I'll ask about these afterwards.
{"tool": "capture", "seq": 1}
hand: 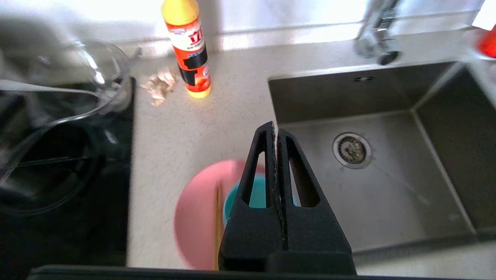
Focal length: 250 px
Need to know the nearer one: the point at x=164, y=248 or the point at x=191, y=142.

point at x=164, y=248

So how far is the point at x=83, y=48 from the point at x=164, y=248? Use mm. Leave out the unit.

419

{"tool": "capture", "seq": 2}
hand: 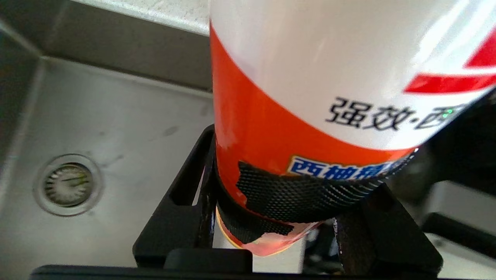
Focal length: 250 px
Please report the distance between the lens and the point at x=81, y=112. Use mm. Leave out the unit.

512

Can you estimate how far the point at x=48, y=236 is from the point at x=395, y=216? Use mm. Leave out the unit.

593

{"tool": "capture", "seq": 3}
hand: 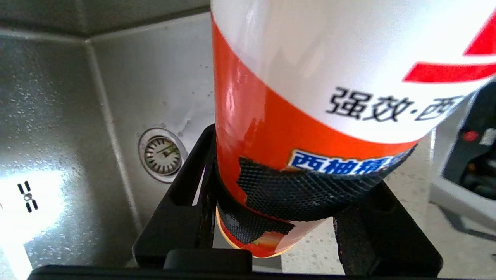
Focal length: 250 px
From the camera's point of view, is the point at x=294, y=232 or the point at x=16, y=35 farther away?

point at x=16, y=35

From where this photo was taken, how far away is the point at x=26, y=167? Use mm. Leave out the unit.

384

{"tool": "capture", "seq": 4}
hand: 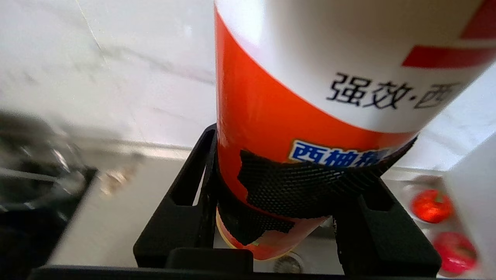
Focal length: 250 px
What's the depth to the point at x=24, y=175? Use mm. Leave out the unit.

589

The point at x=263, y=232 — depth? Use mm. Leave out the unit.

104

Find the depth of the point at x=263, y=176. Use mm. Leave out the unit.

78

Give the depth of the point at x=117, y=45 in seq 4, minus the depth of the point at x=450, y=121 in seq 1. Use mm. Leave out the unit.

-243

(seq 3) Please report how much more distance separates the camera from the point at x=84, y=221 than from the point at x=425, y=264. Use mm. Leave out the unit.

392

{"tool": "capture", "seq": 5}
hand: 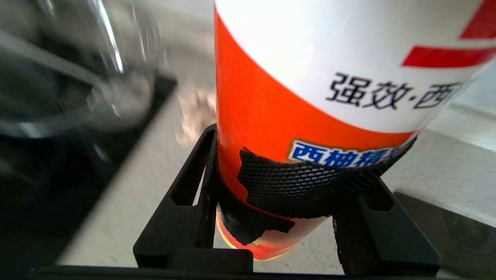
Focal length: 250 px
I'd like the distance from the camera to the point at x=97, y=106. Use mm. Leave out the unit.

275

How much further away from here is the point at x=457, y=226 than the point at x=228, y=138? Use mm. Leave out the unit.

200

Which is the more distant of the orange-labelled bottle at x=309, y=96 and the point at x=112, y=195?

point at x=112, y=195

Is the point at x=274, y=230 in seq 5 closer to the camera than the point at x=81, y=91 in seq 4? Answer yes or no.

yes

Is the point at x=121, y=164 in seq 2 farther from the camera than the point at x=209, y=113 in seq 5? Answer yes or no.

yes

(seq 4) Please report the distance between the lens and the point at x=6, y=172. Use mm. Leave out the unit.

561

